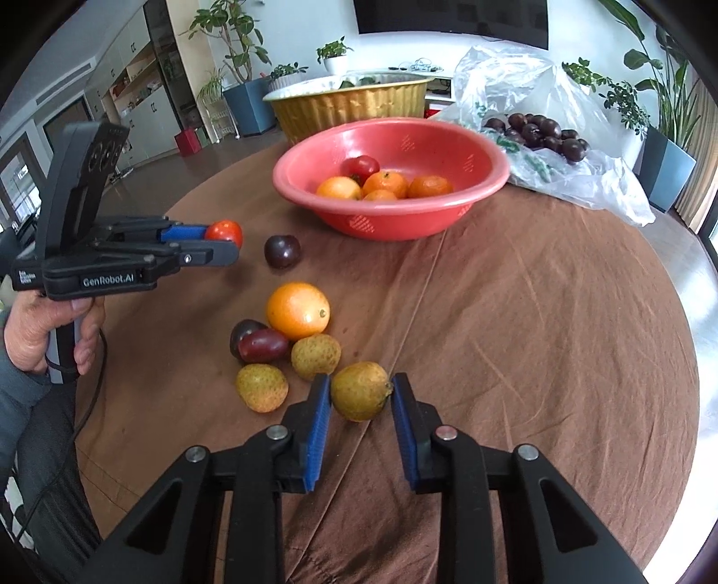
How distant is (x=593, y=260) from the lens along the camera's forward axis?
0.179 meters

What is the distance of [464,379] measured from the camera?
5.60 inches

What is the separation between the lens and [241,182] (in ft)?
1.076

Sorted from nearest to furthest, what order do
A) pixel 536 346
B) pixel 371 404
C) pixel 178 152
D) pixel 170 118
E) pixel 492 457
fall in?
1. pixel 492 457
2. pixel 371 404
3. pixel 536 346
4. pixel 170 118
5. pixel 178 152

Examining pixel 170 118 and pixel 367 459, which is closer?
pixel 367 459

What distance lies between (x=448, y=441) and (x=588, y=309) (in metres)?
0.170

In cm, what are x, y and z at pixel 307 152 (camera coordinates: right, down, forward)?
(-5.1, -15.5, 23.3)

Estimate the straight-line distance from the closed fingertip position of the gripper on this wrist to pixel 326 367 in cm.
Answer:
2.4

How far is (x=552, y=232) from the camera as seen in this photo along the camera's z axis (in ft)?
0.666

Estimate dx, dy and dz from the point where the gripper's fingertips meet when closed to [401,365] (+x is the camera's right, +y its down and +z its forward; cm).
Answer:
(2.2, -0.6, 2.3)

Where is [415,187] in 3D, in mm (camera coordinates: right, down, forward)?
(44, -101, 204)

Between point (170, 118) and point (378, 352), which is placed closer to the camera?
point (378, 352)

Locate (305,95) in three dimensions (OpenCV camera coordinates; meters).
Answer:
(-0.061, -0.239, 0.231)

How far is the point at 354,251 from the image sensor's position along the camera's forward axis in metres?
0.211

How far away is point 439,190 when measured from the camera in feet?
0.643

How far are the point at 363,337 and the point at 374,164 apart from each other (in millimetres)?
187

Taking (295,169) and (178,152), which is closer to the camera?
(295,169)

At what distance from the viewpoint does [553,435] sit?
0.113 meters

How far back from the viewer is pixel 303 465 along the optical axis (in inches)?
2.70

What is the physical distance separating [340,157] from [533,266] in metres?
0.217

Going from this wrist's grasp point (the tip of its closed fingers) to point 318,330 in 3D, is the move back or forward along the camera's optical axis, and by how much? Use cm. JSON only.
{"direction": "forward", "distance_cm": 2.5}

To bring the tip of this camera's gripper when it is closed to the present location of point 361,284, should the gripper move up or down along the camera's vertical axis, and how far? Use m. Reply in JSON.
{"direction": "up", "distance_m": 0.056}

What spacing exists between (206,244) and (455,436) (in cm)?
18.2

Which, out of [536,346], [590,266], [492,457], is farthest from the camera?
[590,266]

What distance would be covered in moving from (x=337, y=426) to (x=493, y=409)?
85mm

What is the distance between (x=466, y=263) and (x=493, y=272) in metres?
0.022

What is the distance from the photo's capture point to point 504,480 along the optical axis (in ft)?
0.207
